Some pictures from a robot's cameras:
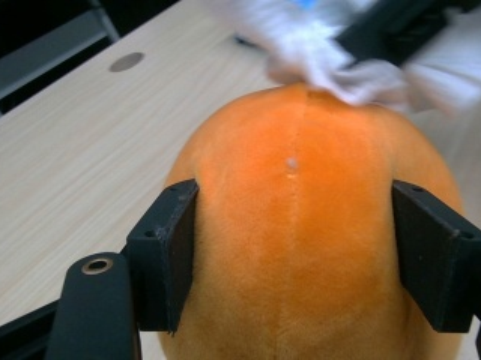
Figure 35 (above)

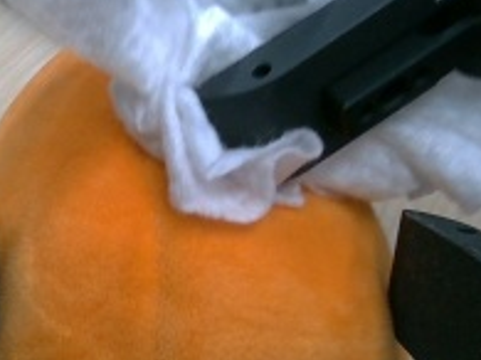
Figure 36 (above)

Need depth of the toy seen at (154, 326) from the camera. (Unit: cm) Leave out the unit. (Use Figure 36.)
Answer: 8.4
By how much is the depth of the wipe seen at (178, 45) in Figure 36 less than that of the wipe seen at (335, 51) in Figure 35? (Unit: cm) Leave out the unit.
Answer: 2.0
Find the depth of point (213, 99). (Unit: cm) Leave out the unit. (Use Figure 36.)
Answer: 8.0
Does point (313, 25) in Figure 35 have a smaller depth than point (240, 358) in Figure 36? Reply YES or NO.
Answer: NO
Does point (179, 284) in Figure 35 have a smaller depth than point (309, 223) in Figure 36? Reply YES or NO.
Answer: YES
